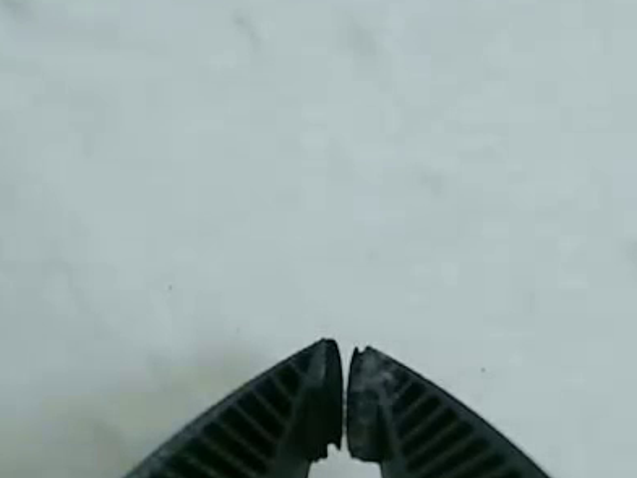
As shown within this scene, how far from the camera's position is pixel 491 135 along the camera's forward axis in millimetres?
161

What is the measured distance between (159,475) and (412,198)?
0.082m

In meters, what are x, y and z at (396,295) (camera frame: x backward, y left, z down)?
(-0.154, -0.016, 0.012)

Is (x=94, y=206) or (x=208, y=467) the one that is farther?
(x=94, y=206)

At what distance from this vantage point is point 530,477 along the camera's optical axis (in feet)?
0.307

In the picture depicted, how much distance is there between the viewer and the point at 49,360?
0.465 ft

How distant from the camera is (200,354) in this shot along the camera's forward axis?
14.6cm

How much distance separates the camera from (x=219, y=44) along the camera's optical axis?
0.154 m

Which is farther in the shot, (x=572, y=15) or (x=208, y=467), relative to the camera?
(x=572, y=15)

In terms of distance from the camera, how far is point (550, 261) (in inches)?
6.30

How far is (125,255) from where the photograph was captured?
5.72 inches

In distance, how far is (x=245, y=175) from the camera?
151 millimetres

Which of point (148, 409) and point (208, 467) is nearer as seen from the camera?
point (208, 467)

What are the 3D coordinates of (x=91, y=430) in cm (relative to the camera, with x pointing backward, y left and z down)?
(-14.1, 4.3, 3.6)

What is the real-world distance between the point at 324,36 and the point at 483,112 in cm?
3.8

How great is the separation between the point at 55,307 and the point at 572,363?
0.352 ft

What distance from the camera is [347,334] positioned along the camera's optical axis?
0.496ft

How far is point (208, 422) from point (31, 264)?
0.055 metres

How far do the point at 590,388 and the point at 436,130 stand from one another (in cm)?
6.6

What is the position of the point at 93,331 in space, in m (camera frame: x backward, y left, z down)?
(-0.145, 0.043, 0.018)
